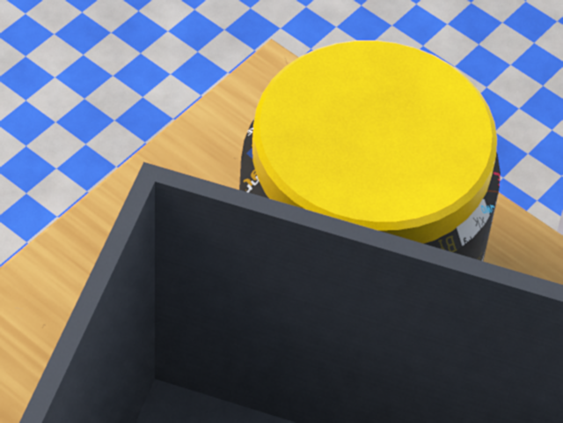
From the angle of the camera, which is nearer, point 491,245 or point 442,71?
point 442,71

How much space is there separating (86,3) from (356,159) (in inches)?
55.94

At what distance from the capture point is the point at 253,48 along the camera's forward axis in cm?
203.1

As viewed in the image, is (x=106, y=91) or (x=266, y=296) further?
(x=106, y=91)

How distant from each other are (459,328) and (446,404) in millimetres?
46

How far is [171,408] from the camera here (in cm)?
72.5

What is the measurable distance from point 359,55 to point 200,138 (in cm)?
12.7

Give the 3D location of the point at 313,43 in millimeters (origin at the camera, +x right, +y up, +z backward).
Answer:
(32, 169, -2039)

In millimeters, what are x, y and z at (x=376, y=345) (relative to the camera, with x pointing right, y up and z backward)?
(31, -45, -670)

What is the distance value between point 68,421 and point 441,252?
4.97 inches

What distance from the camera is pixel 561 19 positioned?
6.809ft

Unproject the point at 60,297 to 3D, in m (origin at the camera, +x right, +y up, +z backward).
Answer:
(-0.083, -0.032, -0.755)

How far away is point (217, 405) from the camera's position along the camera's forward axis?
0.726 m

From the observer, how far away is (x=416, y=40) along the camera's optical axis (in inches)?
80.62

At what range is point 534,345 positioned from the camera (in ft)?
2.102

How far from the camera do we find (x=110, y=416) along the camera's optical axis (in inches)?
26.55

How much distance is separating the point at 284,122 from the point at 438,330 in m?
0.088

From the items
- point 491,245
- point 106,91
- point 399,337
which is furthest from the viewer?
point 106,91

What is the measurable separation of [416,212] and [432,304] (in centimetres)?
3.2

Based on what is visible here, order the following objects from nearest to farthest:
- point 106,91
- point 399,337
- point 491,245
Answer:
point 399,337, point 491,245, point 106,91

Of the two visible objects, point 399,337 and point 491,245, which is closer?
point 399,337

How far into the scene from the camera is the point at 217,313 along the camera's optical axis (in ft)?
2.248

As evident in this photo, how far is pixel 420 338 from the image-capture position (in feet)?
2.159
